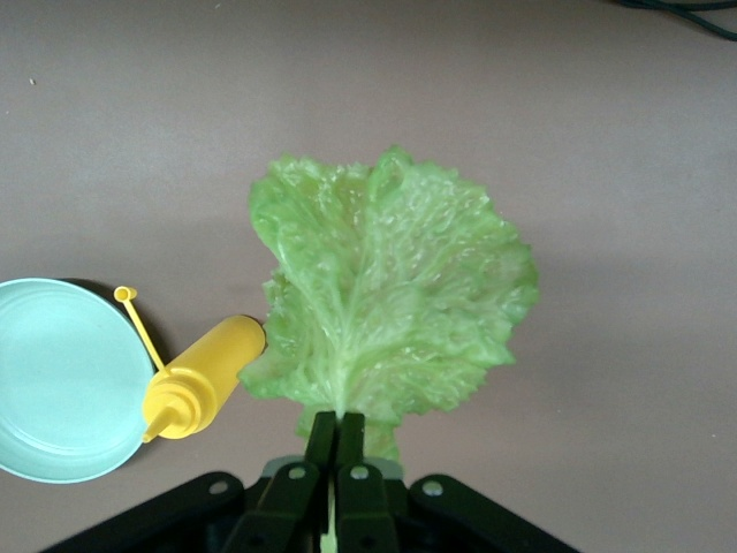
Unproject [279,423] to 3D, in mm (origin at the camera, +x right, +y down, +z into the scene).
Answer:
(-91, 143, 438)

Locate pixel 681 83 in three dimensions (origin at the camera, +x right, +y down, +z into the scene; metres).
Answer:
(0.269, -0.169, 0.384)

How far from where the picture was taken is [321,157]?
39.6cm

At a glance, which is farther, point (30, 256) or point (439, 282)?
point (30, 256)

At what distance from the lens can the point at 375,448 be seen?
0.162 metres

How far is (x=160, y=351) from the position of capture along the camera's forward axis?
426 millimetres

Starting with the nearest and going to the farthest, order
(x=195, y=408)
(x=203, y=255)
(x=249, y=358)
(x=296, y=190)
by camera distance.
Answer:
1. (x=296, y=190)
2. (x=195, y=408)
3. (x=249, y=358)
4. (x=203, y=255)

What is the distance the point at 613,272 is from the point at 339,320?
34.7 cm

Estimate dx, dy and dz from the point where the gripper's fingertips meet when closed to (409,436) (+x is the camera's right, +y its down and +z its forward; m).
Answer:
(0.048, 0.095, 0.274)

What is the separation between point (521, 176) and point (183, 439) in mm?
410

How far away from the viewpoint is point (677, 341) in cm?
42.0

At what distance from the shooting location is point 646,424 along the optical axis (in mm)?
434

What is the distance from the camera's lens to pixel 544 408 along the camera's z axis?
0.432 m

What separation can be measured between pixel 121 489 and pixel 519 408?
16.15 inches

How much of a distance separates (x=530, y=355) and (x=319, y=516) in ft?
1.126

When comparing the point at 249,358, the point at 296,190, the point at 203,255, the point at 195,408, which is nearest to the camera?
the point at 296,190

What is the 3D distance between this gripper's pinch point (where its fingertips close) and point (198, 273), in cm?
29.8

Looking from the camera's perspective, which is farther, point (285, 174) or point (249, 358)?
point (249, 358)

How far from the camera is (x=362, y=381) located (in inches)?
6.18

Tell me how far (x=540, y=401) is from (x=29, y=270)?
0.502 meters

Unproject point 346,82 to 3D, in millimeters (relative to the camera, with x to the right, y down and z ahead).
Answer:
(-22, -170, 386)

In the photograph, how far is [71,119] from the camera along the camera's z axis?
39.2 cm

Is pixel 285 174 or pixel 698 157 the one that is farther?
pixel 698 157

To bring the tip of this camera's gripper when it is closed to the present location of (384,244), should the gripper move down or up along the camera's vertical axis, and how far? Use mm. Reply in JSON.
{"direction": "up", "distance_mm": 72}

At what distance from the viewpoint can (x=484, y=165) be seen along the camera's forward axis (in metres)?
0.396

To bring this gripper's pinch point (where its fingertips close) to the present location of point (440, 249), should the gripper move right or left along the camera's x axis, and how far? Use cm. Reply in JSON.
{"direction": "right", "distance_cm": 3.6}

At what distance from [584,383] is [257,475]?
0.336 metres
